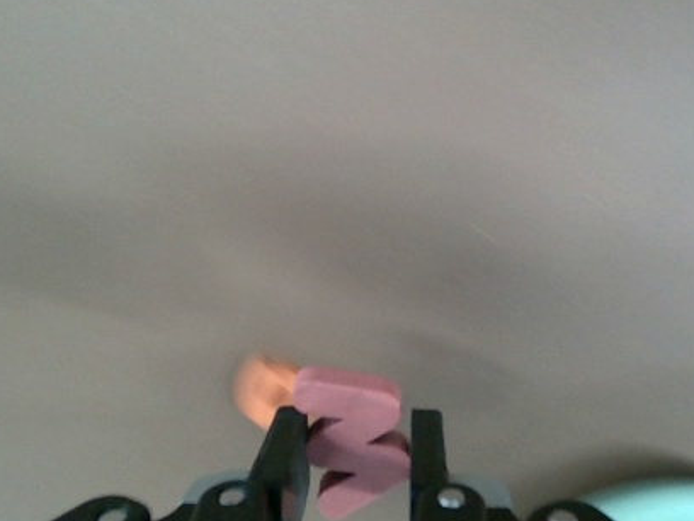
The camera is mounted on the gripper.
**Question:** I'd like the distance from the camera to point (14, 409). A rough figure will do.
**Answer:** 260 millimeters.

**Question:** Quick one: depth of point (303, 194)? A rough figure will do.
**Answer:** 240 millimeters.

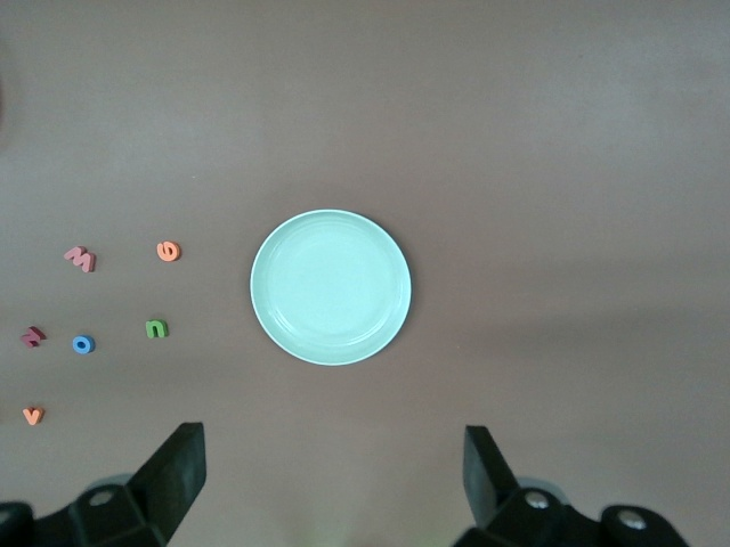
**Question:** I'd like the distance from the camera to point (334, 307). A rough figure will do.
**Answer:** 566 millimeters.

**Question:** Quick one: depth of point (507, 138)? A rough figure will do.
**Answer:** 519 millimeters.

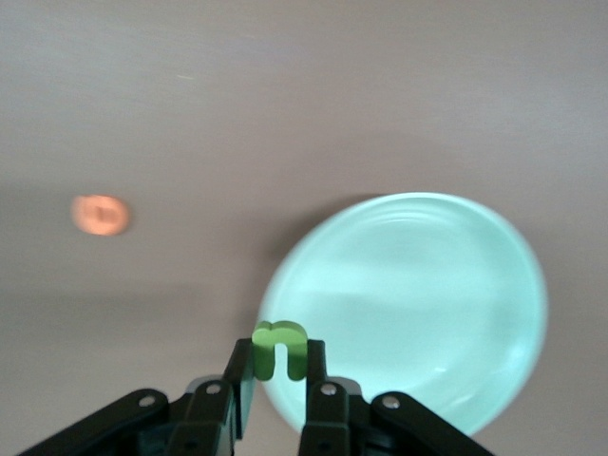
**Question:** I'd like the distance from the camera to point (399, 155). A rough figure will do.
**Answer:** 245 millimeters.

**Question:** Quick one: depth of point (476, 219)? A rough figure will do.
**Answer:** 240 millimeters.

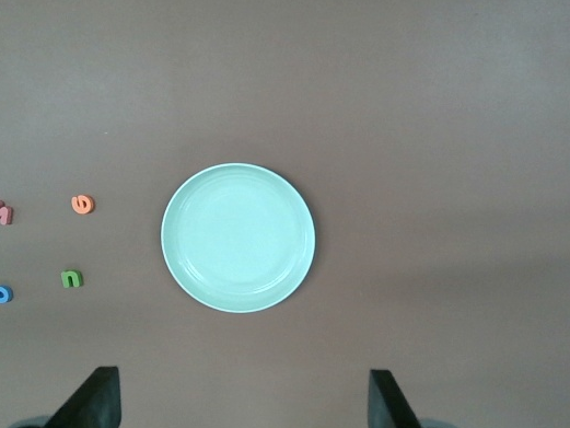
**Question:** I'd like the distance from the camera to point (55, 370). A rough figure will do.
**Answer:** 609 millimeters.

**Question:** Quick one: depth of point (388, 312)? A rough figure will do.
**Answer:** 578 millimeters.

